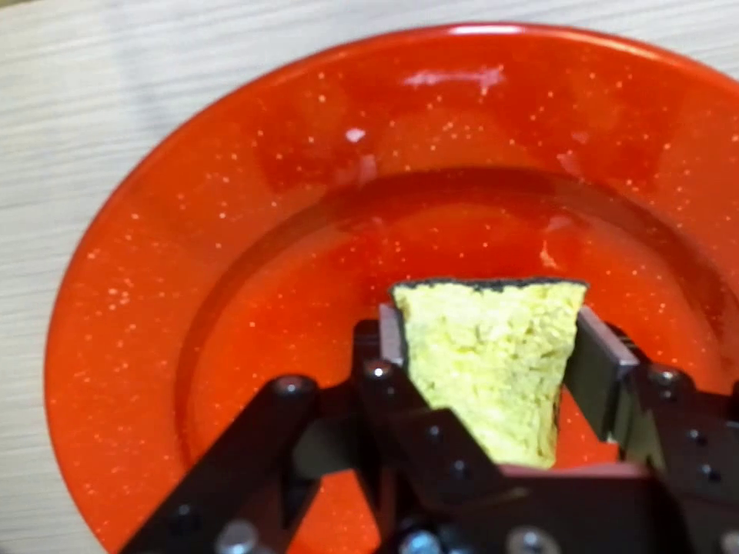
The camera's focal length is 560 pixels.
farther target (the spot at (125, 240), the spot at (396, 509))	spot at (125, 240)
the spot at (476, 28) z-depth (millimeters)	126
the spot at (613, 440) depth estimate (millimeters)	138
